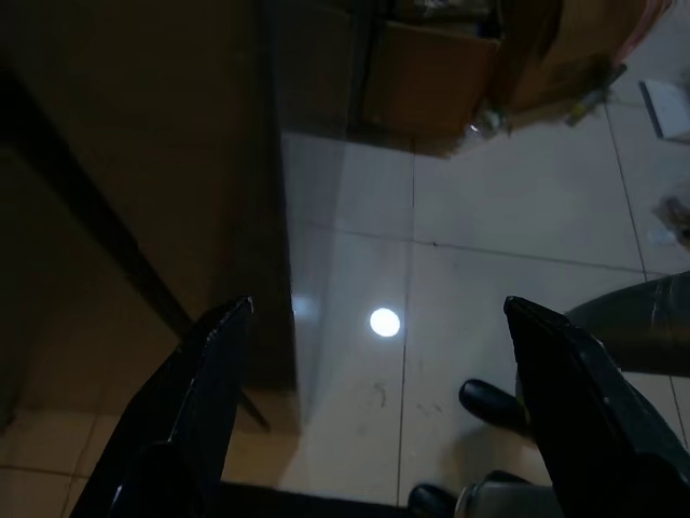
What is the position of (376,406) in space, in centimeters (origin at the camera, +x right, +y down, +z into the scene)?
(5.9, 29.5, 87.0)

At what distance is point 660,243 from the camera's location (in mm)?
1069

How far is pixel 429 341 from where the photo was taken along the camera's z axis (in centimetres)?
93.7

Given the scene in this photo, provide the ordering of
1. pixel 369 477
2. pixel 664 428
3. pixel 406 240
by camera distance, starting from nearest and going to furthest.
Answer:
pixel 664 428, pixel 369 477, pixel 406 240

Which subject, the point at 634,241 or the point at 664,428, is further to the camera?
the point at 634,241

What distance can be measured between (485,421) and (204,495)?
0.896 m

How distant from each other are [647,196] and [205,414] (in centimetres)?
135.1

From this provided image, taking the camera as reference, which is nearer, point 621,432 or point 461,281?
point 621,432

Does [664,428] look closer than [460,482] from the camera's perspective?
Yes

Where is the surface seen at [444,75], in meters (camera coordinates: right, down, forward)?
(0.219, -0.416, 0.973)

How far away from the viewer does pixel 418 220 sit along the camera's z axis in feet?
3.487

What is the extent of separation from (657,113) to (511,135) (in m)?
0.495

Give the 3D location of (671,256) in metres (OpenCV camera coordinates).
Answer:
(0.794, -0.008, 1.054)

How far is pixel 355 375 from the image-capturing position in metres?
0.892

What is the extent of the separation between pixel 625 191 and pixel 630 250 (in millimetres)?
187

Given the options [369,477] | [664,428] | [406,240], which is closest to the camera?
[664,428]

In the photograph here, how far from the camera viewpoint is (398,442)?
0.844m

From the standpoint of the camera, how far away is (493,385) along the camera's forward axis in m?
0.884

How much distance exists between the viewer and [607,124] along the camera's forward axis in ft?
4.131

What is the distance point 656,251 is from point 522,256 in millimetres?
341

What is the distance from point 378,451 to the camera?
834 millimetres

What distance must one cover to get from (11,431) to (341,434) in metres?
0.640

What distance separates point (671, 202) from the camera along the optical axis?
3.594 ft
